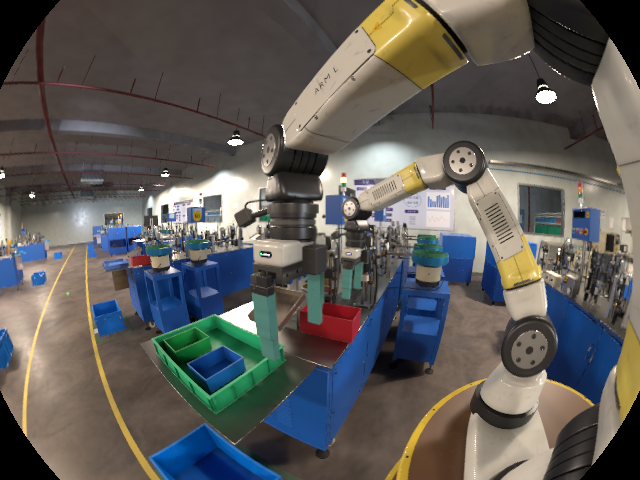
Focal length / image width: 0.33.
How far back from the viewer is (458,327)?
2112 millimetres

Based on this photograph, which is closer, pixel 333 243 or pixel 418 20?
pixel 418 20

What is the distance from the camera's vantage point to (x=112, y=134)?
326.3 centimetres

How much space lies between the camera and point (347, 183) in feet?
18.080

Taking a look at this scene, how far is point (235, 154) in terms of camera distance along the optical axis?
7.419 meters

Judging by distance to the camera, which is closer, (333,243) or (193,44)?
(333,243)

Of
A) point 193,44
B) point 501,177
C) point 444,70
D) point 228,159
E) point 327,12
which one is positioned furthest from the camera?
point 228,159

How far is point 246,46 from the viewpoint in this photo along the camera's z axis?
220.2 cm

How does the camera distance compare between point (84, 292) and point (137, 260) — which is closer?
point (137, 260)

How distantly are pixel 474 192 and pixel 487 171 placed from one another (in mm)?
55

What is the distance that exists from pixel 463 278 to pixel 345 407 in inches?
149.01

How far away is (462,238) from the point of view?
11.504 ft

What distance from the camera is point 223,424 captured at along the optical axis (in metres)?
0.364

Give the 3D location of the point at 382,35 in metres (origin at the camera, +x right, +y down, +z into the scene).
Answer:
(0.044, -0.144, 0.096)

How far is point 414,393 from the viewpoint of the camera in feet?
4.052

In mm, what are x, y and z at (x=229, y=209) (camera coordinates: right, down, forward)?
(-3570, -1203, 7842)

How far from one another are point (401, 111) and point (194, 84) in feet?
15.785

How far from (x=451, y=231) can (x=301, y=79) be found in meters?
4.652

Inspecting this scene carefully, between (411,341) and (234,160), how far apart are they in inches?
325.93

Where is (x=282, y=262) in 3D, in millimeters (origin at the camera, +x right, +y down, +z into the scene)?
(-42, 25, 234)

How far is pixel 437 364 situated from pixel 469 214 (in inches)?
155.86

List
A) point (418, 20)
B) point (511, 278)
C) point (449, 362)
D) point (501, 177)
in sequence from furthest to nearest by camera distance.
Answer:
1. point (501, 177)
2. point (449, 362)
3. point (511, 278)
4. point (418, 20)

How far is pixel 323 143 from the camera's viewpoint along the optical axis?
0.212 metres
